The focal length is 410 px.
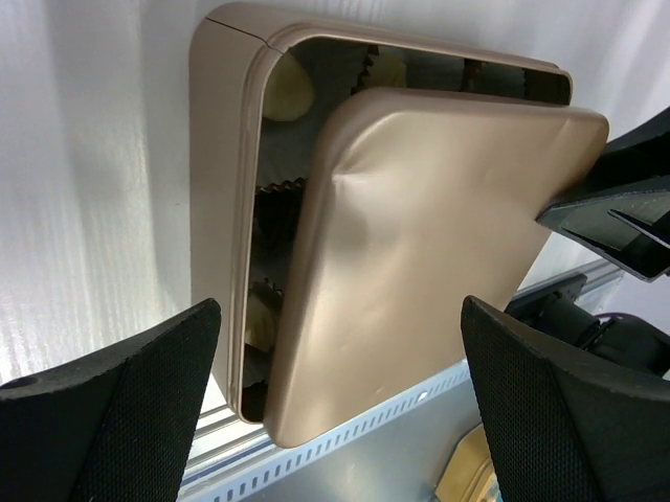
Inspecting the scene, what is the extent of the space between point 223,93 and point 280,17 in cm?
3.1

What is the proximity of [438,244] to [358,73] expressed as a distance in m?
0.082

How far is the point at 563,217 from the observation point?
226 mm

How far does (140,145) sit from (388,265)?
111 millimetres

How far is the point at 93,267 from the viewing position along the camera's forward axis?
0.583ft

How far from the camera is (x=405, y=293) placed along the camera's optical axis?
190mm

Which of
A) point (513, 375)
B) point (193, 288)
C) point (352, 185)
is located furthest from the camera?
point (193, 288)

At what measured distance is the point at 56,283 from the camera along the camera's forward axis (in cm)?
17.2

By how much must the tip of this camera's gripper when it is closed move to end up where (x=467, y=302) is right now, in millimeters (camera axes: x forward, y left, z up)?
(-7, -45, 2)

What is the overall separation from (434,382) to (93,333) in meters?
0.369

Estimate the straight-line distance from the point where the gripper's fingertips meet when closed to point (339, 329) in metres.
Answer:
0.029

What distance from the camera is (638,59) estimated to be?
0.357 meters

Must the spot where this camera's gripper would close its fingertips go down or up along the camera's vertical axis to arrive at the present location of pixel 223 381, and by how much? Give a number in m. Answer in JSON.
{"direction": "down", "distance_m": 0.042}

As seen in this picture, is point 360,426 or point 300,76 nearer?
point 300,76

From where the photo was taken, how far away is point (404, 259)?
0.174m

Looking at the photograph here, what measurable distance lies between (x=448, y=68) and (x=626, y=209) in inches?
4.91

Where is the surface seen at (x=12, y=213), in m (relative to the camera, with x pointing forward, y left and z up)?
(0.150, 0.122, 0.015)

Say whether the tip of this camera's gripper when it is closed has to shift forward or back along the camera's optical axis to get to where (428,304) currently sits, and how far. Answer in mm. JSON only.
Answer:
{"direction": "forward", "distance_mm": 60}

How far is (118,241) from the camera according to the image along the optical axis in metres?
0.178

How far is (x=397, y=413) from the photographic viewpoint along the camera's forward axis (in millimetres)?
451

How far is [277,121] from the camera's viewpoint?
173mm

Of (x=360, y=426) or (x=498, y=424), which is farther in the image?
(x=360, y=426)

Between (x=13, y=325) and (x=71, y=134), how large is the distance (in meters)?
0.087

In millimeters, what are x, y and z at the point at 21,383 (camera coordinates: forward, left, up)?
(77, 61, -25)

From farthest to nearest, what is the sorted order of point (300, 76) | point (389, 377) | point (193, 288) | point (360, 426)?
point (360, 426)
point (389, 377)
point (193, 288)
point (300, 76)

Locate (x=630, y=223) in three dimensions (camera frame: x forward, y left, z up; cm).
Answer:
(22.4, -16.0, 1.7)

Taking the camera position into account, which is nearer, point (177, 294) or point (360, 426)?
point (177, 294)
